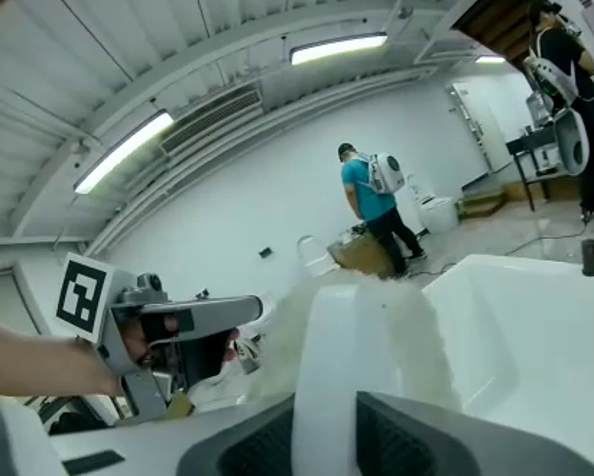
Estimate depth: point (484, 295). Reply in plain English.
The depth at point (484, 295) is 0.60 meters.
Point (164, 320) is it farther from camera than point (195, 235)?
no
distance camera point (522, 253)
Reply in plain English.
From the viewpoint of this photo, point (522, 253) is 1.25 meters away.
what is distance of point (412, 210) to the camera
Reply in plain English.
The camera sees point (412, 210) at a depth of 3.21 meters.
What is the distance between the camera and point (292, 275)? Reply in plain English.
The distance from the camera to point (292, 275) is 3.06 meters.
